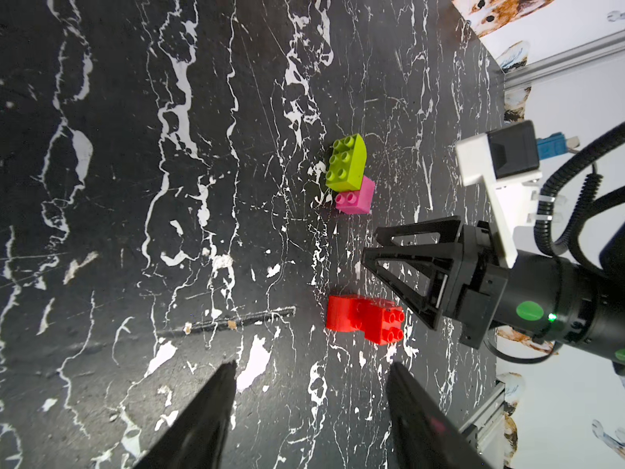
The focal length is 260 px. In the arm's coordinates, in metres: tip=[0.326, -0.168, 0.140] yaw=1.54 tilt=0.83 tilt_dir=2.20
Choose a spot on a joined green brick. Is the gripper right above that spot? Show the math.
Joined green brick: pixel (346, 163)
Going straight down, the gripper lands at: (198, 303)
Gap right in the picture ~ 0.123 m
Gap up in the picture ~ 0.108 m
Picture right, in the arm's axes = (cos(yaw), sin(yaw)) = (cos(1.54), sin(1.54)) = (0.031, 1.000)
Picture up, in the arm's axes = (-sin(yaw), cos(yaw)) = (-1.000, 0.031)
Move = gap right * picture right + gap up * picture up = 0.123 * (0.031, 1.000) + 0.108 * (-1.000, 0.031) = (-0.104, 0.126) m
New position = tip + move = (0.326, -0.168) + (-0.104, 0.126) = (0.222, -0.042) m
Distance to move = sqrt((-0.104)**2 + 0.126**2) = 0.163 m
Lined up (within 0.02 m)? 0.163 >= 0.02, so no
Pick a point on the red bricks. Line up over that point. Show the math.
Red bricks: pixel (365, 319)
Going straight down, the gripper lands at: (198, 303)
Gap right in the picture ~ 0.145 m
Gap up in the picture ~ -0.034 m
Picture right, in the arm's axes = (cos(yaw), sin(yaw)) = (cos(1.54), sin(1.54)) = (0.031, 1.000)
Picture up, in the arm's axes = (-sin(yaw), cos(yaw)) = (-1.000, 0.031)
Move = gap right * picture right + gap up * picture up = 0.145 * (0.031, 1.000) + (-0.034) * (-1.000, 0.031) = (0.038, 0.144) m
New position = tip + move = (0.326, -0.168) + (0.038, 0.144) = (0.364, -0.024) m
Distance to move = sqrt(0.038**2 + 0.144**2) = 0.149 m
Lined up before the move (within 0.02 m)? 0.149 >= 0.02, so no
